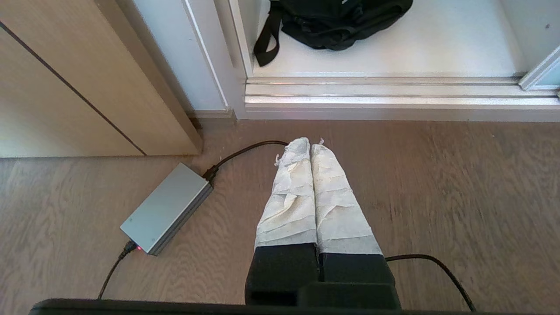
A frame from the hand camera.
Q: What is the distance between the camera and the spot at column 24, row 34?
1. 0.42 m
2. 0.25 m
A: 1
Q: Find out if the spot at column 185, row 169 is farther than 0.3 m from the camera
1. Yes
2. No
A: 1
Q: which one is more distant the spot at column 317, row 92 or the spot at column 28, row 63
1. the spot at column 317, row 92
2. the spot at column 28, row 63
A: 1
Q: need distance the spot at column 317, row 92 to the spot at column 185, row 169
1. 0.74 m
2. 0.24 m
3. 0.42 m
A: 3
